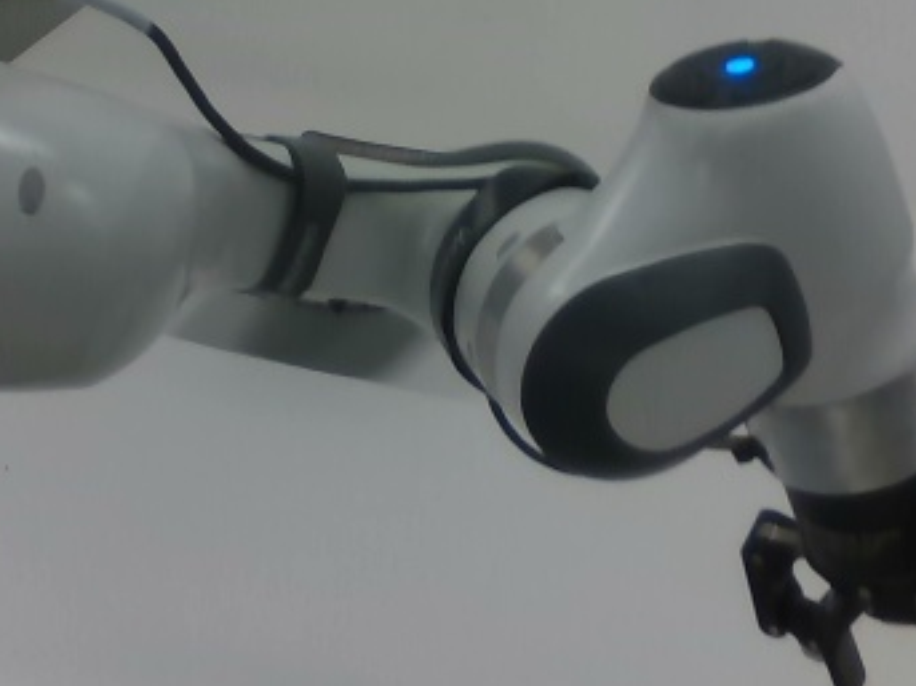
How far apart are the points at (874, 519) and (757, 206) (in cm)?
16.2
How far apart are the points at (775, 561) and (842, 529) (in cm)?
8.2
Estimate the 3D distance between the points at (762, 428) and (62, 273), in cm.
30.9
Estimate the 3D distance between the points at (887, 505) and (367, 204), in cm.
24.5
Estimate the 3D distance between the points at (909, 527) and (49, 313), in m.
0.373
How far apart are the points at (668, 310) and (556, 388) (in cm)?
4.9
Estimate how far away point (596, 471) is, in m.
0.607
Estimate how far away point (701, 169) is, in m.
0.587
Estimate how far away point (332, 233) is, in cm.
65.9
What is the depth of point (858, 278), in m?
0.605
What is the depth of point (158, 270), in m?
0.528
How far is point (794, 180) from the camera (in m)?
0.587
